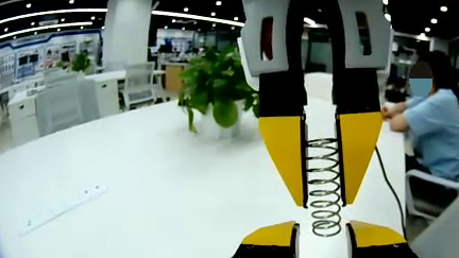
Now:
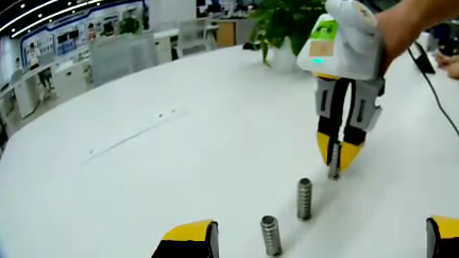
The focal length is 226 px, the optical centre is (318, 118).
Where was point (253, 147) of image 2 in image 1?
[163, 243]
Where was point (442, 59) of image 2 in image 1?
[386, 112]
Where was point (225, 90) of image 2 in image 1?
[148, 164]
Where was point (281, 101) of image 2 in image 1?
[198, 182]
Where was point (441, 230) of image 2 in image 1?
on the gripper
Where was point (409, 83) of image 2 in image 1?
hidden
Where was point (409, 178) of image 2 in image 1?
out of view
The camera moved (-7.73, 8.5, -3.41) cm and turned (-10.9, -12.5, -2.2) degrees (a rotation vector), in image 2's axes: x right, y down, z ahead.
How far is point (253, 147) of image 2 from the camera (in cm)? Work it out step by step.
In image 1: (163, 243)
Lens distortion: too large to triangulate
Depth by eye ≈ 36.5 cm
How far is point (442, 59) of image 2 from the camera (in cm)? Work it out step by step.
In image 1: (386, 112)
Lens distortion: too large to triangulate
Depth by eye ≈ 108.1 cm
